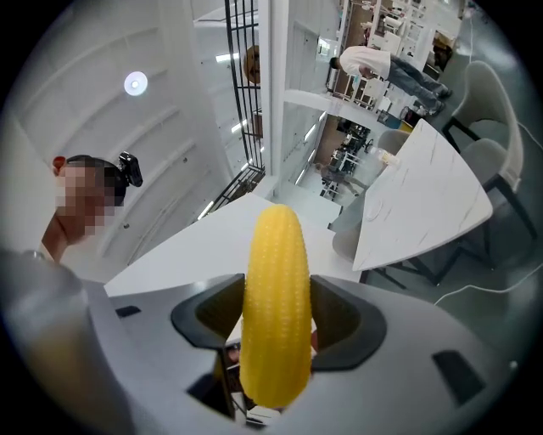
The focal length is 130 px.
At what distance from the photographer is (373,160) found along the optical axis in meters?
3.255

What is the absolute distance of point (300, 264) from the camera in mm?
106

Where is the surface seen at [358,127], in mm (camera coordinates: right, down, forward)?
(3742, -3939, 4523)

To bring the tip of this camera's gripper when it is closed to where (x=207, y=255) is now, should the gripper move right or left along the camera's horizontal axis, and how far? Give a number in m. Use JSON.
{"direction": "left", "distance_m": 0.776}

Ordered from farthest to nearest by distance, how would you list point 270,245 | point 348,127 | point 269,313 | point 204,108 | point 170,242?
point 348,127 → point 204,108 → point 170,242 → point 270,245 → point 269,313

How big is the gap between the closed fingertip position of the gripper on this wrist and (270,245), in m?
0.026

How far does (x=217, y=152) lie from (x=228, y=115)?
59.62 inches

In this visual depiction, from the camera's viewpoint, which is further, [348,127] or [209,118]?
[348,127]

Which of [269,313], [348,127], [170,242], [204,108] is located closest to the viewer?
[269,313]

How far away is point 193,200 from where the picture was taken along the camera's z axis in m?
5.497

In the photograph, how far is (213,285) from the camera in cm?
7.8

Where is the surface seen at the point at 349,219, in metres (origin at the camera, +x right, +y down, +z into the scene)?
(2.047, 0.123, 3.235)

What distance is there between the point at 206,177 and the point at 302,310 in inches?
262.70

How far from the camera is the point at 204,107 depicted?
2998 mm

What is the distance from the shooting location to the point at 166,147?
11.571 feet

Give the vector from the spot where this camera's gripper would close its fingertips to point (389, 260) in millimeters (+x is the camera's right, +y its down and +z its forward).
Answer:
(471, 132, 300)

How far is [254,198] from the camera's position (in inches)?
74.65

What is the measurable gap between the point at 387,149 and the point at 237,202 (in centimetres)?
186.9

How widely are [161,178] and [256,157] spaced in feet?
12.091

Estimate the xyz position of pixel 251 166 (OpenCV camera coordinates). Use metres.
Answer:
(-0.866, -1.748, 4.437)

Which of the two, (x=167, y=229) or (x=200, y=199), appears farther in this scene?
(x=200, y=199)

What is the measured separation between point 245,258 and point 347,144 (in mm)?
6136

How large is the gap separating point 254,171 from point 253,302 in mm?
4674

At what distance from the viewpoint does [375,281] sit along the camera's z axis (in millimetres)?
1212

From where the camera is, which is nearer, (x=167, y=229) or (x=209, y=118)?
(x=209, y=118)

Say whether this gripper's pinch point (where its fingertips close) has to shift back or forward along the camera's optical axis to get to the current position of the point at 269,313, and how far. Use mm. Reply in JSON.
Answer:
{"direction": "back", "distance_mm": 22}

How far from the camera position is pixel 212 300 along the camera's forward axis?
2.66 inches
